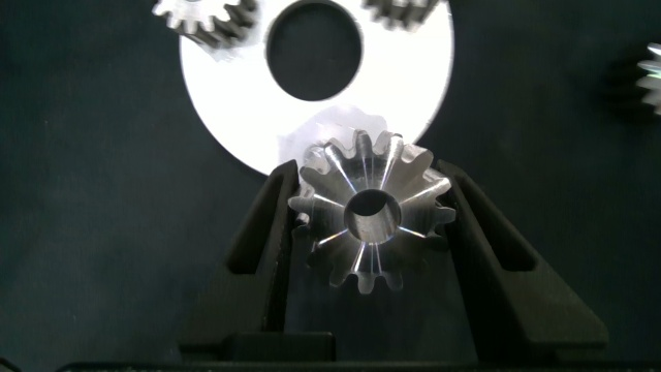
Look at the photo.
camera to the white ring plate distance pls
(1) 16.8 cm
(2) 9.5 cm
1
